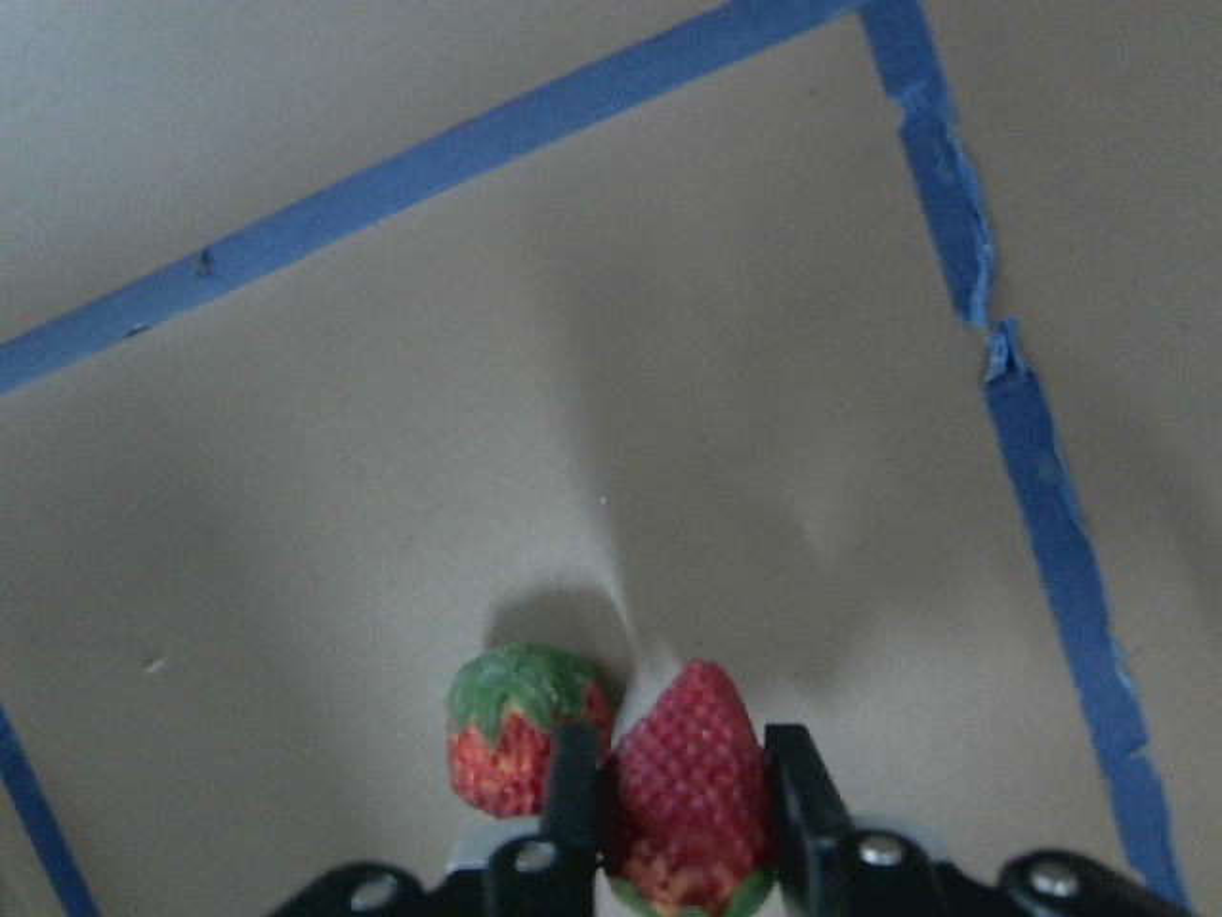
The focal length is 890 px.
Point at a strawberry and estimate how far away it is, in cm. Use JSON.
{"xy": [690, 845], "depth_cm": 12.5}
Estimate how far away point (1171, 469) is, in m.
0.15
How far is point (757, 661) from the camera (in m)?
0.17
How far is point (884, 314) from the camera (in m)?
0.16
